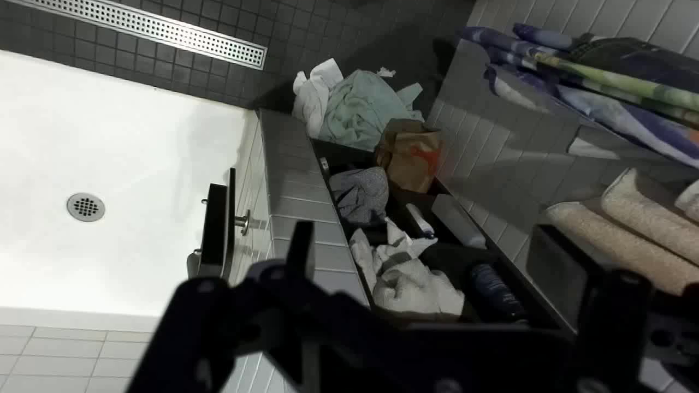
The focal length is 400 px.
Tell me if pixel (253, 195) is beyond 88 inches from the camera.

no

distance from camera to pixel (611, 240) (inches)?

Roughly 23.6 inches from the viewpoint.

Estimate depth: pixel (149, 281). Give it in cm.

The depth is 162.5 centimetres.

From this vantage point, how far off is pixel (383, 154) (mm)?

1319 millimetres, roughly.

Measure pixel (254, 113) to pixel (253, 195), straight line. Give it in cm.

About 48.3 centimetres.

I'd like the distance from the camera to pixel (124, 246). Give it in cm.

Maybe 152.9 centimetres.

